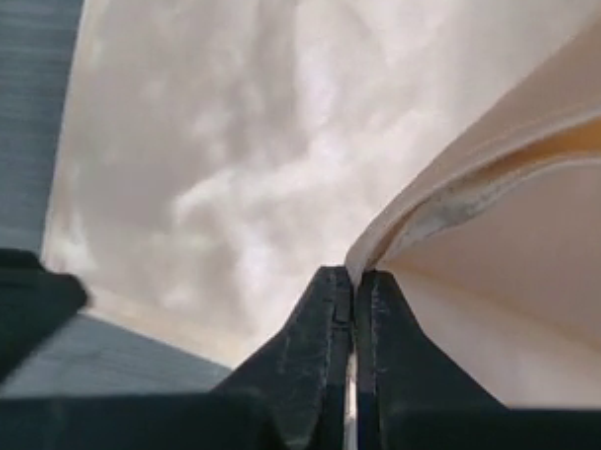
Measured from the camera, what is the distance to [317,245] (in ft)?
1.097

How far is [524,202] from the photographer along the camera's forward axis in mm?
293

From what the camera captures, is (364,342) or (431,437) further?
(364,342)

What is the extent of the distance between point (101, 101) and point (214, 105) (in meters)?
0.054

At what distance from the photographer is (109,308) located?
376mm

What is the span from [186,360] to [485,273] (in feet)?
0.488

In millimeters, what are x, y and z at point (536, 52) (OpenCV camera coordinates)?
(90, -66, 286)

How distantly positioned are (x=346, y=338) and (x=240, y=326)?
25.2 cm

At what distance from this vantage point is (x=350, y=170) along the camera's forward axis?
0.321 m

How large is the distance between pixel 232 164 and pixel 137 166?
0.150 ft

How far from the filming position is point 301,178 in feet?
1.081

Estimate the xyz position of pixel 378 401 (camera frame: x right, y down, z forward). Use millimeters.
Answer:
(9, 19, 83)

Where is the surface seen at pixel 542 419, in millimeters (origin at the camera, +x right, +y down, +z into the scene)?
(11, 9, 34)

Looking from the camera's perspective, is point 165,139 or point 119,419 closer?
point 119,419

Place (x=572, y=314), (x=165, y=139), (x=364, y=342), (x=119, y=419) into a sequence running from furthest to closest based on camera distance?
1. (x=165, y=139)
2. (x=572, y=314)
3. (x=364, y=342)
4. (x=119, y=419)

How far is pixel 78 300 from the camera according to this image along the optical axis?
288 mm

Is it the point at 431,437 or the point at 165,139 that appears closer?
the point at 431,437

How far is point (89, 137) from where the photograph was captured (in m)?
0.358

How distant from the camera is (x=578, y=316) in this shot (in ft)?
0.978

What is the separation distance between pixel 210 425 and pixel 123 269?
0.340 m

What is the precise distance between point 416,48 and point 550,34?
52 millimetres

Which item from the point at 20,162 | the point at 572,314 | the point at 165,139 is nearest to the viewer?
the point at 572,314

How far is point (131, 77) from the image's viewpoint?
34.4 centimetres
